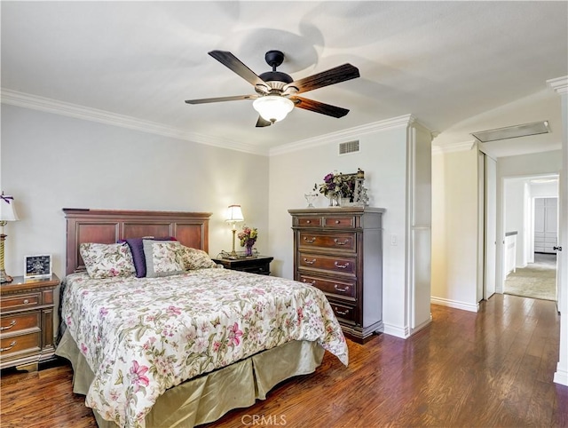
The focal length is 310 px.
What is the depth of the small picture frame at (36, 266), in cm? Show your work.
Endpoints: (24, 266), (51, 266)
Physical span ≈ 26.0 cm
Apparent span = 51 − 24 = 27 px
Distance from the camera = focal length × physical span ÷ apparent span = 310 × 26.0 ÷ 27 = 298.5 cm
